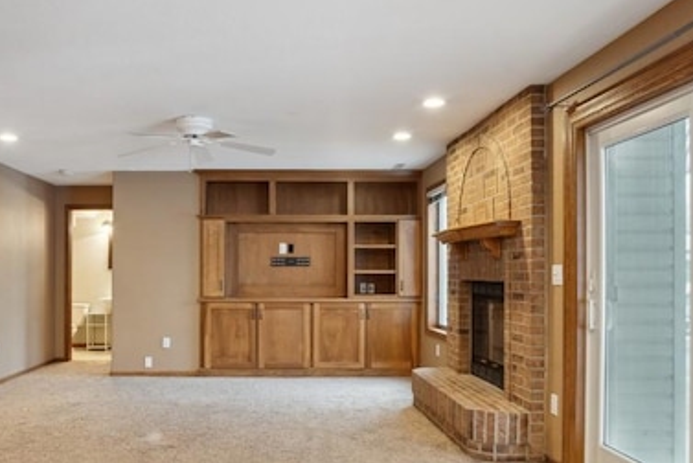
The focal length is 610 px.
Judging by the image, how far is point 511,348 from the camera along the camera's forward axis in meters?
4.18

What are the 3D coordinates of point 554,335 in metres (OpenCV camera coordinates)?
(1.20, 0.62, 3.79)

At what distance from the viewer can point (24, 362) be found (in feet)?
21.5

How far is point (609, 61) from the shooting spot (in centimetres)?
335

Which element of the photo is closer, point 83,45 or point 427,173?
point 83,45

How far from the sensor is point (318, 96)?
409 centimetres

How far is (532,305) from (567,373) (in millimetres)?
485

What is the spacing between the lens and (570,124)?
3.67 meters

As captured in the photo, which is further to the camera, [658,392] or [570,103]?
[570,103]

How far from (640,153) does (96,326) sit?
7889mm

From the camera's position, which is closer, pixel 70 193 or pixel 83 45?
pixel 83 45

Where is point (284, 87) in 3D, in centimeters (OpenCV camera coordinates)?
(-40, -89, 385)

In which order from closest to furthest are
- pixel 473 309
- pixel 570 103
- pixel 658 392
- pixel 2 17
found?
1. pixel 2 17
2. pixel 658 392
3. pixel 570 103
4. pixel 473 309

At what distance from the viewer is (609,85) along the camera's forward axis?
131 inches

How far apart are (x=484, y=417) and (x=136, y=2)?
3.06 m

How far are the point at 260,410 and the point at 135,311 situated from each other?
2.40m

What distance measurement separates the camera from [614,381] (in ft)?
11.1

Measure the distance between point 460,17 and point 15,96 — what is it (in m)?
2.78

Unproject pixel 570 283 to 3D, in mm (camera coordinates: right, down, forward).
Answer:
(1229, 301, 3610)

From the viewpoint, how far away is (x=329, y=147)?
19.2 feet

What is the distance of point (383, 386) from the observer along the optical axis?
20.9 feet

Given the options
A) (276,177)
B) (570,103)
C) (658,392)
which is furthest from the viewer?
(276,177)

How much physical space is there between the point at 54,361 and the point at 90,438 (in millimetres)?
3908
